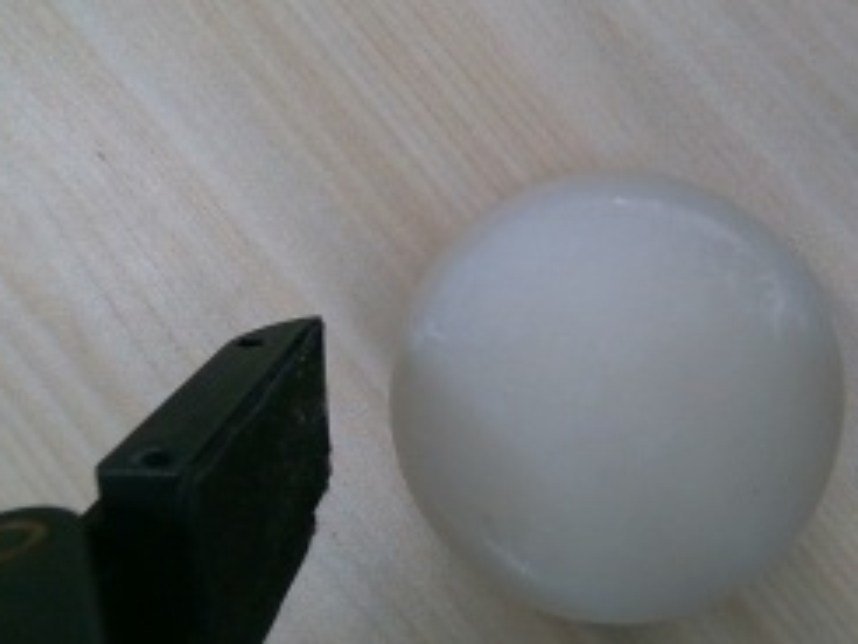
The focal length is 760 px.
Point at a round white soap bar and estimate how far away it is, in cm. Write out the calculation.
Pixel: (618, 376)
Edge pixels: (556, 609), (681, 183)
Span in the image = √((681 − 556)² + (609 − 183)²) = 444 px
Actual span ≈ 6.2 cm
Depth = focal length × actual span / span in the image = 760 × 6.2 / 444 = 10.6 cm
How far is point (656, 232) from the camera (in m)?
0.104
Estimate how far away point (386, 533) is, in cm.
13.8
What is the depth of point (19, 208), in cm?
13.6
